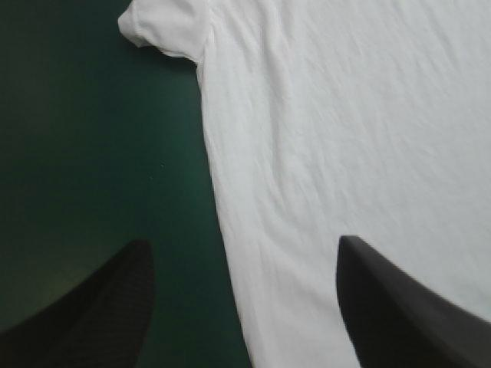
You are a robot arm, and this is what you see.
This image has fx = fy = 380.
the T-shirt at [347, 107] left-right offset from the fingertips = Right 9 centimetres
the T-shirt along-axis offset from the gripper tips = 21 centimetres
